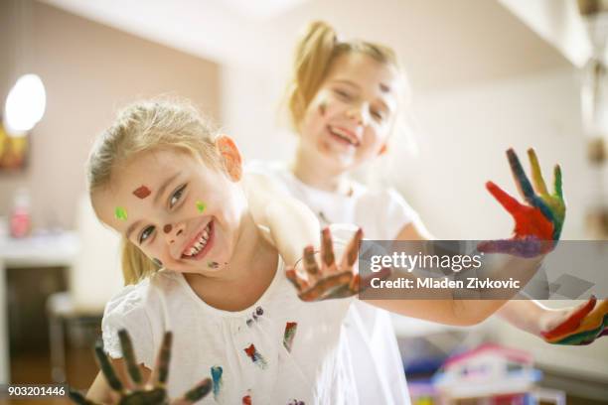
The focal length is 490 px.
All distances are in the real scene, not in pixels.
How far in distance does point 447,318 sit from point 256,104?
70cm

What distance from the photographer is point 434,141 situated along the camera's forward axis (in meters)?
1.76

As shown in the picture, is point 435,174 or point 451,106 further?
point 435,174

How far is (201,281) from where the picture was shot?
54 cm

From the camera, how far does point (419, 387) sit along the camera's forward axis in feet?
4.76

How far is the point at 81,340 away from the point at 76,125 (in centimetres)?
150

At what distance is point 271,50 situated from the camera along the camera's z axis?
0.92m

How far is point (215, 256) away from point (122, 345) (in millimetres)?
125

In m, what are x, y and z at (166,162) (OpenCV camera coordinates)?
(-0.13, -0.04, 0.47)

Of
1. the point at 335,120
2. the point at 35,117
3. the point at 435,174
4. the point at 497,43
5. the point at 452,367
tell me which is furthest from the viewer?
the point at 435,174

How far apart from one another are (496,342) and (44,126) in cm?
230

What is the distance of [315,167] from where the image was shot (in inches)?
26.4

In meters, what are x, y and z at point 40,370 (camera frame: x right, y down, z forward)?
(-1.21, 0.77, 2.22)

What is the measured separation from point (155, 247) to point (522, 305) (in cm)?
41

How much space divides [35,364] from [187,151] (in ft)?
7.79

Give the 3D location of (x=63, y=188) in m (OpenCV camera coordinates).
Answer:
(-1.37, -0.08, 2.77)

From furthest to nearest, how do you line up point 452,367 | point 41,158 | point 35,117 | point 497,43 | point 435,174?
point 41,158 → point 435,174 → point 452,367 → point 497,43 → point 35,117

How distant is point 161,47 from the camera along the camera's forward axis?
1.31 metres

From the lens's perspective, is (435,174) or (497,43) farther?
(435,174)

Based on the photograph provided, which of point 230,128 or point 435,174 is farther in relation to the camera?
point 435,174

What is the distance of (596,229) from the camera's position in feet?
3.70

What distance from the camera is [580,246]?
21.8 inches

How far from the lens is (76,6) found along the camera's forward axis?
87 centimetres
